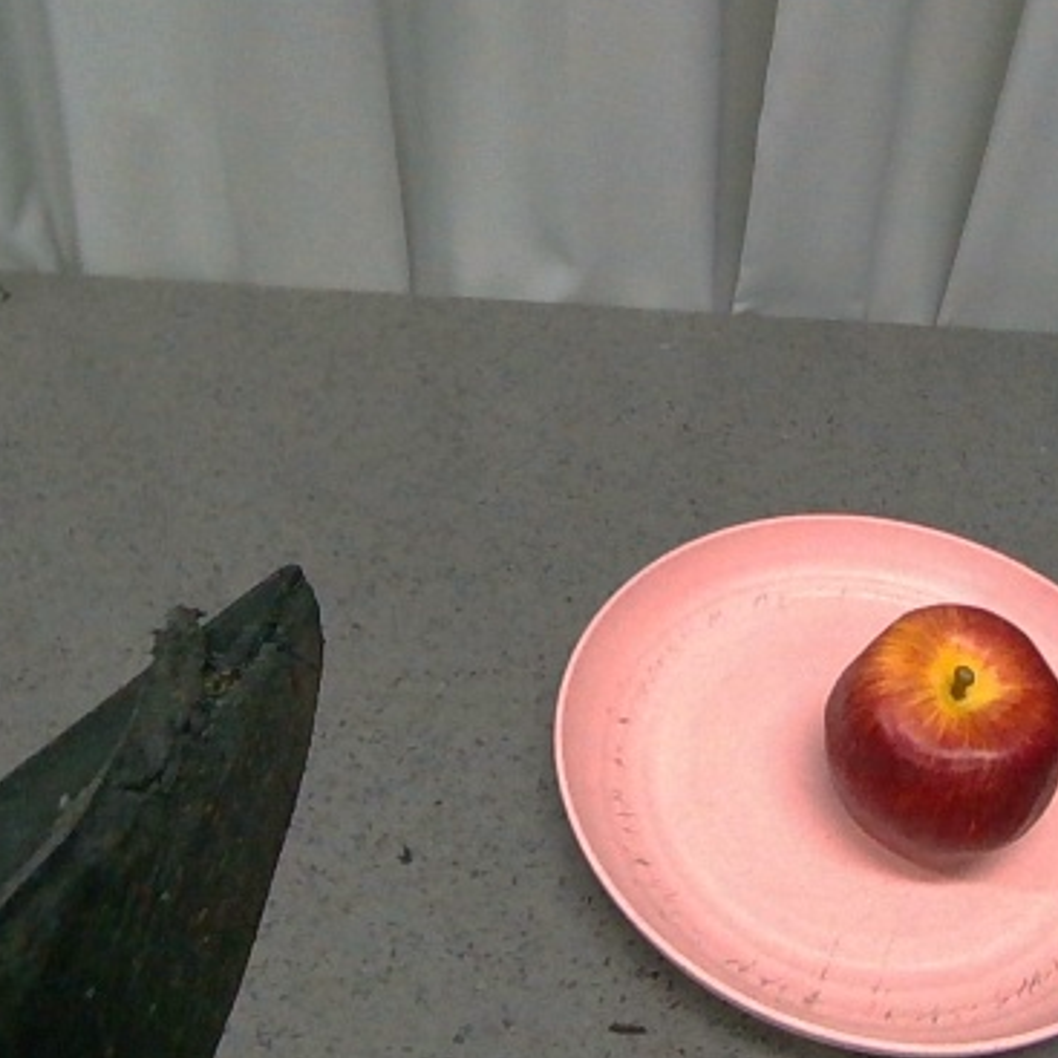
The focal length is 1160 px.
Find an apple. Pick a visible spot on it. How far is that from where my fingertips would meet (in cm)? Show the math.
Where the fingertips would meet: at (796, 605), depth ≈ 10.2 cm
Apple: at (949, 710), depth ≈ 36.2 cm
Ahead = object depth - fingertip depth = 36.2 - 10.2 = 26.0 cm
Right of the fingertips ≈ 7.5 cm
Down from the fingertips ≈ 8.1 cm
Total distance = √(ahead² + right² + down²) = √(26.0² + 7.5² + 8.1²) = 28.2 cm
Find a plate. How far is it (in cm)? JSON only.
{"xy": [719, 837], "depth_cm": 39.7}
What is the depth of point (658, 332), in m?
0.68
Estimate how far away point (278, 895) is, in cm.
37.4
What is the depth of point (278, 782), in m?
0.09
